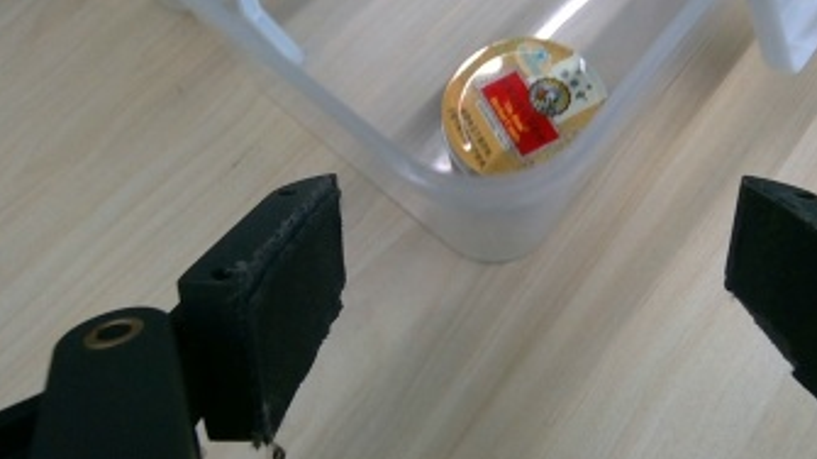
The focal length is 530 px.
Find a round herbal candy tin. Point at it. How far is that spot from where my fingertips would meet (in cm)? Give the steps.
Where the fingertips would meet: pixel (535, 208), depth ~ 11.4 cm
Round herbal candy tin: pixel (523, 93), depth ~ 22.4 cm
Forward = object depth - fingertip depth = 22.4 - 11.4 = 11.0 cm
Right of the fingertips ~ 0.4 cm
Down from the fingertips ~ -4.1 cm
Distance = sqrt(forward**2 + right**2 + down**2) = sqrt(11.0**2 + 0.4**2 + (-4.1)**2) = 11.7 cm
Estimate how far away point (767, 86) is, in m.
0.252
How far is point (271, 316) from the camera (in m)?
0.069
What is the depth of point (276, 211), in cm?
8.1
